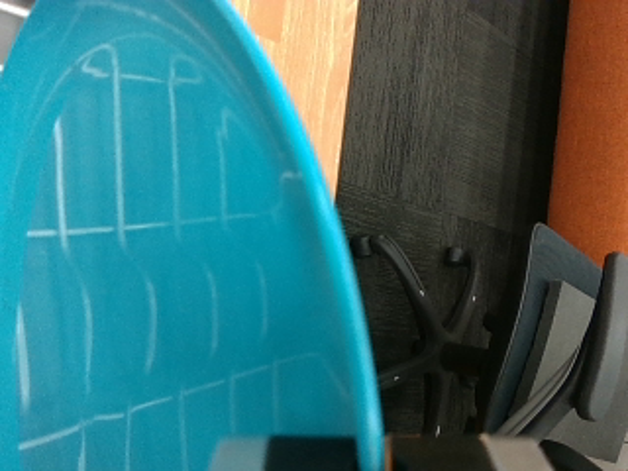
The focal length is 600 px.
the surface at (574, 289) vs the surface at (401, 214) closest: surface at (574, 289)
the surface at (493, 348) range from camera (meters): 1.13
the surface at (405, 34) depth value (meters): 1.57
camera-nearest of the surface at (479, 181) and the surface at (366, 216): surface at (366, 216)
